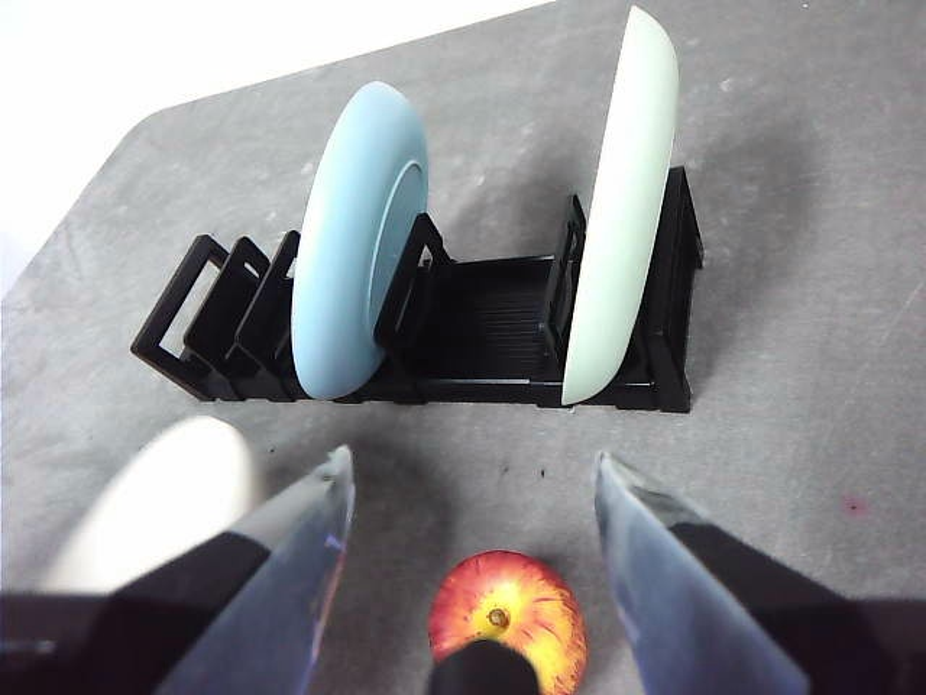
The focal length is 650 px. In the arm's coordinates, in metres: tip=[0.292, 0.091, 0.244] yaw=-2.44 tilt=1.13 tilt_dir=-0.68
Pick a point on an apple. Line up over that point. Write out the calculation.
Apple: at (507, 616)
Where the gripper would land: below the picture
Gap right in the picture ≈ -0.051 m
Gap up in the picture ≈ 0.034 m
Picture right, in the arm's axes = (cos(yaw), sin(yaw)) = (cos(-2.44), sin(-2.44)) = (-0.764, -0.645)
Picture up, in the arm's axes = (-sin(yaw), cos(yaw)) = (0.645, -0.764)
Move = gap right × picture right + gap up × picture up = -0.051 × (-0.764, -0.645) + 0.034 × (0.645, -0.764) = (0.061, 0.007) m
Target = tip + move = (0.292, 0.091) + (0.061, 0.007) = (0.353, 0.098) m
Distance to move = √(0.061² + 0.007²) = 0.061 m
Already lined up (within 0.02 m)? 0.061 ≥ 0.02, so no
